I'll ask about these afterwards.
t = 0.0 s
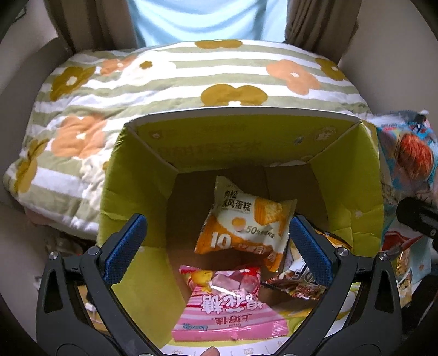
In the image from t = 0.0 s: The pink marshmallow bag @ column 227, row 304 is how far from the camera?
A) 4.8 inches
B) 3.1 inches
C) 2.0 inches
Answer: A)
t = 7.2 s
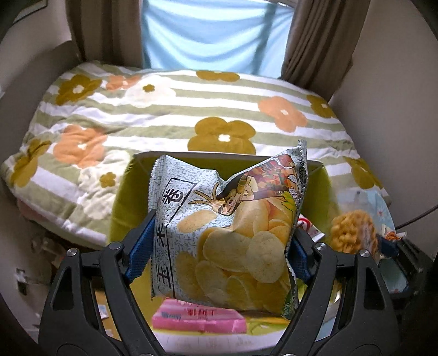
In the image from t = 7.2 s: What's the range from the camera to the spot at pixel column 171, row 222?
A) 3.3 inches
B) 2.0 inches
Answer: A)
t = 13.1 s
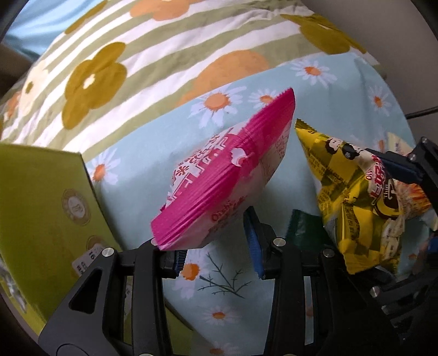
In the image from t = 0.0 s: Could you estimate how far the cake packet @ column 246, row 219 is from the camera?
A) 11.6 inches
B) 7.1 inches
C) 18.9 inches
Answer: B)
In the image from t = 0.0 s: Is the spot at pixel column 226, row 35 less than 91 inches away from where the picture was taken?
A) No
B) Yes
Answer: B)
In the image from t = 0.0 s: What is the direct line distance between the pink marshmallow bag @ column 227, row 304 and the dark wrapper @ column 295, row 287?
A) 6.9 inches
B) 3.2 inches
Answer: B)
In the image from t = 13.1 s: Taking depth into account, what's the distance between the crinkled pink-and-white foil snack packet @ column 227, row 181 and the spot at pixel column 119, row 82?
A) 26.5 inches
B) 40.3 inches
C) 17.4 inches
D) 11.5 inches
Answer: C)
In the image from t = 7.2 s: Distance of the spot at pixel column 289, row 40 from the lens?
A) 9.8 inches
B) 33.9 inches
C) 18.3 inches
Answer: B)
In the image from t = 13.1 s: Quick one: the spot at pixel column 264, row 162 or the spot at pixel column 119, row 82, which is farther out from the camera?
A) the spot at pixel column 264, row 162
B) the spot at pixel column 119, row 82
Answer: B)
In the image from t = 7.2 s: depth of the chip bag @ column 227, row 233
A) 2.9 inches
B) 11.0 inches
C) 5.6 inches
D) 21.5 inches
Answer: A)
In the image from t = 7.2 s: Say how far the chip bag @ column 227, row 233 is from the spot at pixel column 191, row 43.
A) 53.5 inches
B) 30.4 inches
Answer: A)
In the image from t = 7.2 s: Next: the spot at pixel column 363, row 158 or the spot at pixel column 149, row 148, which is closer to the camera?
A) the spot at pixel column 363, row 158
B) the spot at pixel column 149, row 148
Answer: B)
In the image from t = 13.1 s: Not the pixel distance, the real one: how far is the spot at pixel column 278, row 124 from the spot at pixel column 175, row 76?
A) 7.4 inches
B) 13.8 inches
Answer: B)
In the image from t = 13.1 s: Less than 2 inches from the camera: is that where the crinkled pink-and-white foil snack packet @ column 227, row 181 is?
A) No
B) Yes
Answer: A)
